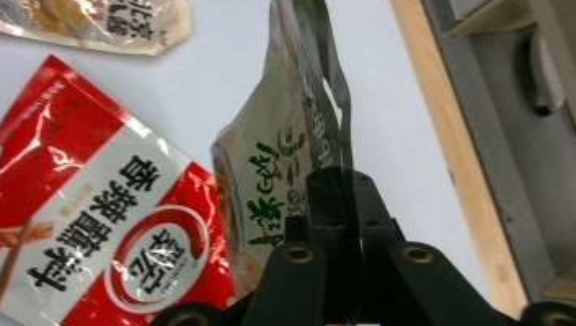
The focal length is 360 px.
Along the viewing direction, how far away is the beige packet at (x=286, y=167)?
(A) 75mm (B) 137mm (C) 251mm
(B) 137mm

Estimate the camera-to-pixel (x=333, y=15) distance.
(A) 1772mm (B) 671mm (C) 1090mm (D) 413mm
(D) 413mm

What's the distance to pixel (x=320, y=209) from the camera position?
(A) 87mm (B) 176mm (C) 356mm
(A) 87mm

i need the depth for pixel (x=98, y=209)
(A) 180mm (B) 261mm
(B) 261mm

